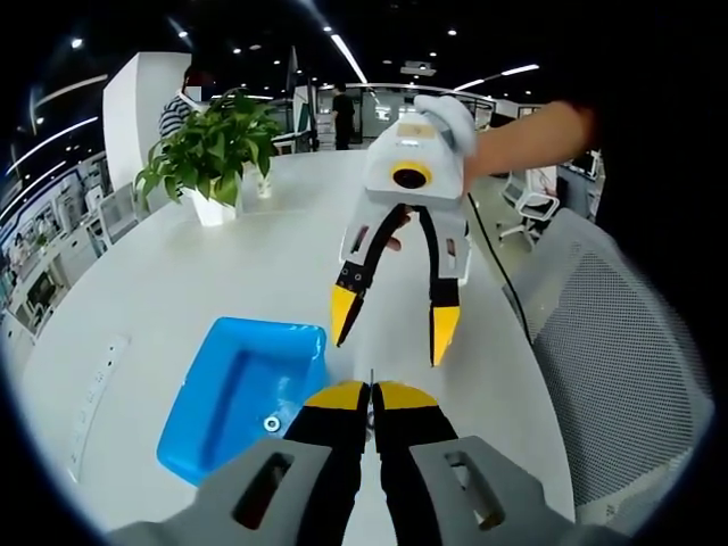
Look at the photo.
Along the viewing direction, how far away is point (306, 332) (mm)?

207 millimeters

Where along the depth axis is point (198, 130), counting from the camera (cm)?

36.4 centimeters

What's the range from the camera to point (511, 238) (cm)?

206.4 centimeters

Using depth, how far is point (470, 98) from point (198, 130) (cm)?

624.4 centimeters

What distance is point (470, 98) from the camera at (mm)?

4283 millimeters

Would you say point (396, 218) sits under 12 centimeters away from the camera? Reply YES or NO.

NO

